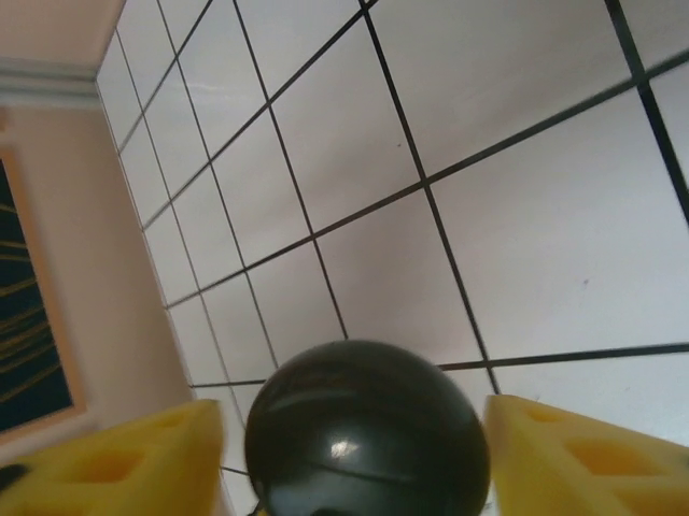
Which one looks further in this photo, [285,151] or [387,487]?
[285,151]

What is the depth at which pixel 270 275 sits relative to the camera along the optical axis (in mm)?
343

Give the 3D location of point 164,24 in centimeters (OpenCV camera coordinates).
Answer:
(-16.3, -21.6, 38.1)

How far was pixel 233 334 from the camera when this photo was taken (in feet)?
1.347

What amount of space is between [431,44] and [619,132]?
9.6cm

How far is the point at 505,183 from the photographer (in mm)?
194

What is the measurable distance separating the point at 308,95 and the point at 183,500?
248 mm

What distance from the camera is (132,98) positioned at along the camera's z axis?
46.0 cm

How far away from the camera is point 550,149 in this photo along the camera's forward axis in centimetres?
17.8

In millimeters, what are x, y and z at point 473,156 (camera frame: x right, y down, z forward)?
(62, -51, 203)

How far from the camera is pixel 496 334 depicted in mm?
213

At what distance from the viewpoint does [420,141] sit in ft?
0.726

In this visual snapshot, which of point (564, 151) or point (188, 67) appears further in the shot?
point (188, 67)

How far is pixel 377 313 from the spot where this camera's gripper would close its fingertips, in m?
0.177

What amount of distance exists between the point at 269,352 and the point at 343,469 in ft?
0.992

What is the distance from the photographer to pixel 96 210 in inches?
21.66

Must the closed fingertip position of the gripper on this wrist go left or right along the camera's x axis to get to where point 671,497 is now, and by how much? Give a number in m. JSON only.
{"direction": "right", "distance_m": 0.042}

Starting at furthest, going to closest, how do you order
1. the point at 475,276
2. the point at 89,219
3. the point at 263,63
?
the point at 89,219 → the point at 263,63 → the point at 475,276

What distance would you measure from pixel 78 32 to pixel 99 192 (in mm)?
189

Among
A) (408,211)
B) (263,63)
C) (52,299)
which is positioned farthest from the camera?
(52,299)

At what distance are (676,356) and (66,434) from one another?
0.568 m

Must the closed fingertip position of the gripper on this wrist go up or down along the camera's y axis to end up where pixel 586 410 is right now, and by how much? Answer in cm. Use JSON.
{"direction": "down", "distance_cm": 3.2}

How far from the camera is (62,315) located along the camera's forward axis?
0.502m

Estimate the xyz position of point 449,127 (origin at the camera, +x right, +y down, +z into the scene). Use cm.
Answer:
(5.2, -6.6, 20.8)

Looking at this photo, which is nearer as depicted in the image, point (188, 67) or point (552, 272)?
point (552, 272)

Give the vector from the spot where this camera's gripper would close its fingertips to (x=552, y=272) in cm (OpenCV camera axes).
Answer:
(9.1, -3.0, 9.5)

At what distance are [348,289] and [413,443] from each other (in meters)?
0.208
